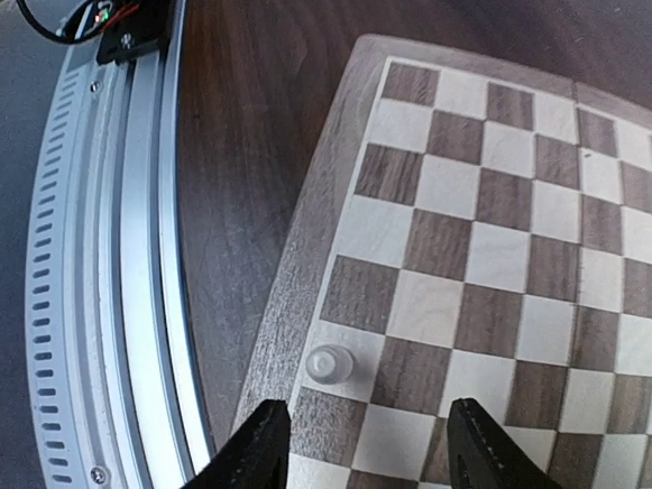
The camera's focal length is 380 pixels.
Measure how far the checkered wooden board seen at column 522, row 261 is from the gripper's fingertips. approximately 0.112 meters
